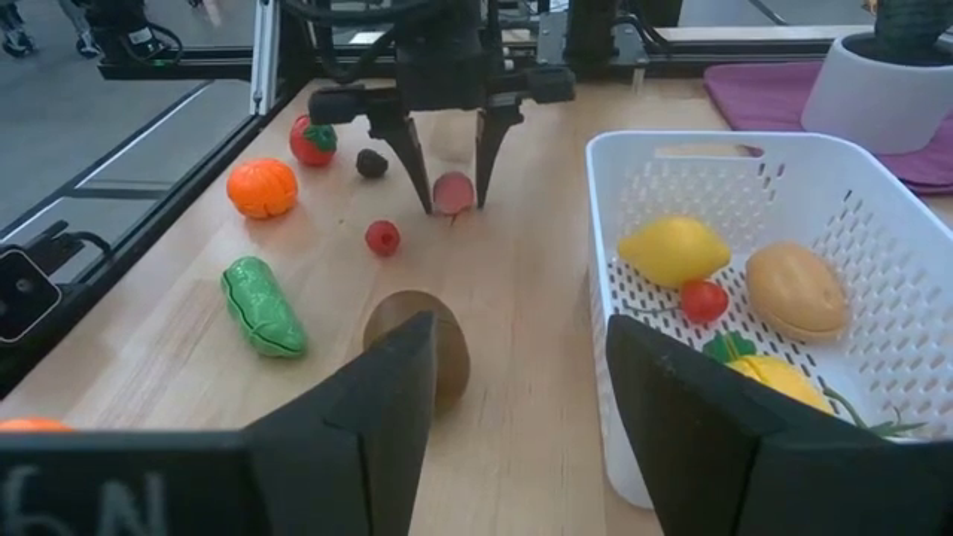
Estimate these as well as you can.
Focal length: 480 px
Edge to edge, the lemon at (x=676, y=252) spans 1.9 in.
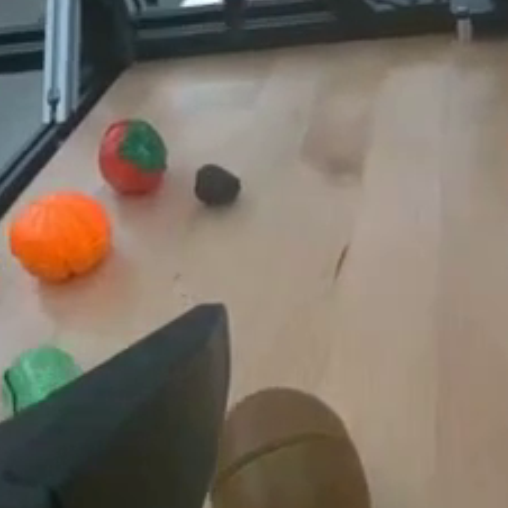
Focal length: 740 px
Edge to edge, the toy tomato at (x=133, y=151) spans 1.5 in.
